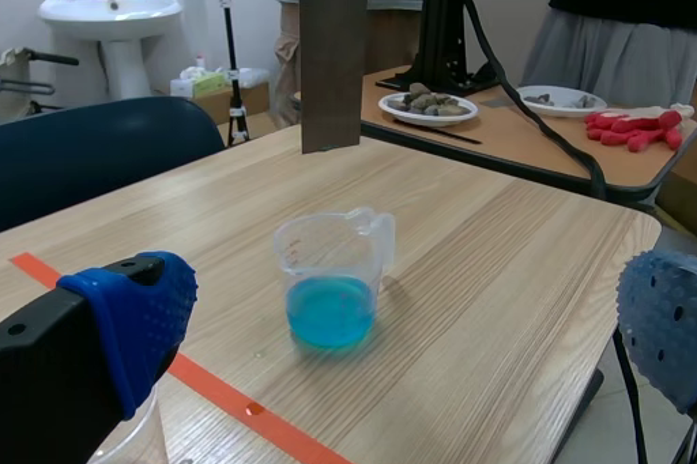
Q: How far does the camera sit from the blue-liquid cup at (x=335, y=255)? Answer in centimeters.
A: Close to 48.1 cm.
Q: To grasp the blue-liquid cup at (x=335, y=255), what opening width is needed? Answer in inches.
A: It measures about 3.1 in.
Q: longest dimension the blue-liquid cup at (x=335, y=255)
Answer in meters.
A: It comes to about 0.112 m.
